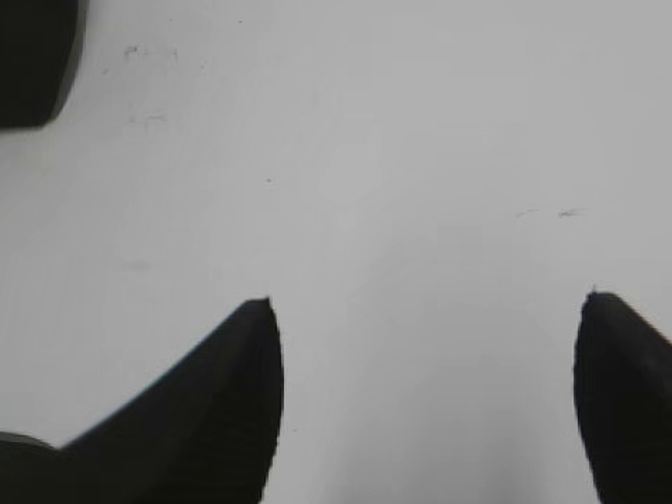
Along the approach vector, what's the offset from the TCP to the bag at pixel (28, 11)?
Roughly 27.1 cm.
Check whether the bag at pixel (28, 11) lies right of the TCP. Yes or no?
no
